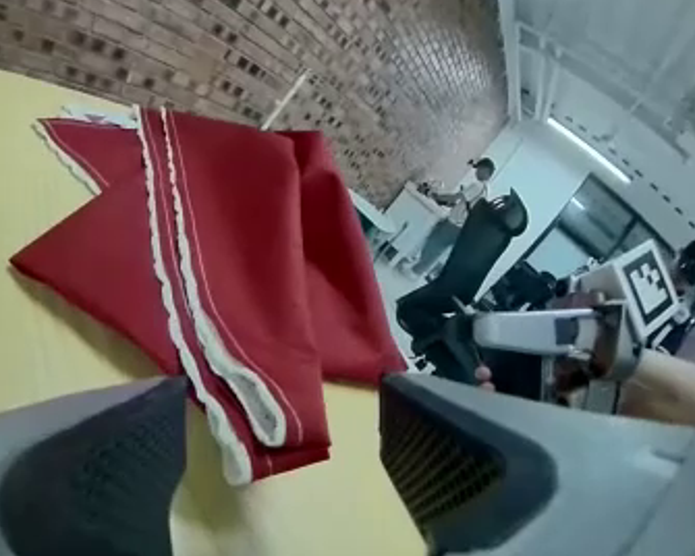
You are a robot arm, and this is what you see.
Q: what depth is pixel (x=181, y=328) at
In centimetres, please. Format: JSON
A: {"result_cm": 15.6}
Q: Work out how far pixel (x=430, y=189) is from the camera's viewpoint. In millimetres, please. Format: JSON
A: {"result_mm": 3695}
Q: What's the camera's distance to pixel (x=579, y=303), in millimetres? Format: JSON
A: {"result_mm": 263}
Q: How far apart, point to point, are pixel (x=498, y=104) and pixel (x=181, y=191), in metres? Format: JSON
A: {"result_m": 4.490}
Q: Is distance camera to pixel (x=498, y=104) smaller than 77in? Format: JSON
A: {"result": false}
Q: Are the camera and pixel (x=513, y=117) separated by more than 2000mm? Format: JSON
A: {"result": true}
